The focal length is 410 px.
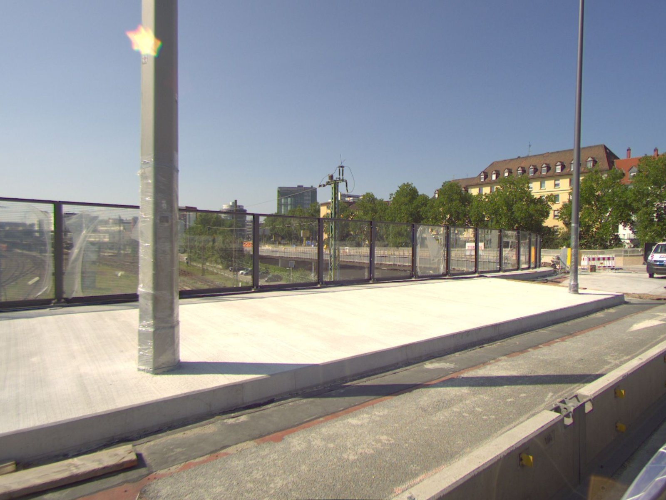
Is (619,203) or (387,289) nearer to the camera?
(387,289)

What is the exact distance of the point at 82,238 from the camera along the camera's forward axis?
7858mm

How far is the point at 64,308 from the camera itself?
7253 millimetres

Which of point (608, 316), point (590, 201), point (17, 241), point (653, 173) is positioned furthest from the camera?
point (590, 201)

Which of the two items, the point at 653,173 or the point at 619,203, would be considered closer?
the point at 653,173

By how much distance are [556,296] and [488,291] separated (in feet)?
5.28

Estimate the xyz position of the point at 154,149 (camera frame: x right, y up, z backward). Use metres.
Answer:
(-1.81, 0.98, -4.22)

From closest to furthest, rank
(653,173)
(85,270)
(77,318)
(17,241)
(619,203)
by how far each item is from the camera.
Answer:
(77,318)
(17,241)
(85,270)
(653,173)
(619,203)

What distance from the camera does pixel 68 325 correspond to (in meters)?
6.01

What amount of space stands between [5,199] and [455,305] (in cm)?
851

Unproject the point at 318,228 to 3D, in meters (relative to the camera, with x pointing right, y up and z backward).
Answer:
(-0.39, 0.57, -11.28)

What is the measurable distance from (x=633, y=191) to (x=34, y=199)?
246 feet

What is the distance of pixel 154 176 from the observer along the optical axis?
13.8 ft

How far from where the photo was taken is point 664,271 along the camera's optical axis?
21531 mm

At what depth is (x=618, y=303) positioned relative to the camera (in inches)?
441

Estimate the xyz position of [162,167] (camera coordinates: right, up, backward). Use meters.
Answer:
(-1.74, 0.81, -4.26)

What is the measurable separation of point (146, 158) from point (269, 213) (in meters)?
6.13

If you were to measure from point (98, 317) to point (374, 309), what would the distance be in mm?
4683

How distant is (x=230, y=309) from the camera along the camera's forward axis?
7.50m

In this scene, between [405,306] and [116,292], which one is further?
[116,292]

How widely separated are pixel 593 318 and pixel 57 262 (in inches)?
428

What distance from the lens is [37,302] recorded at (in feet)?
24.5

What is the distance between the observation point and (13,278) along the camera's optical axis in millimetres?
7231
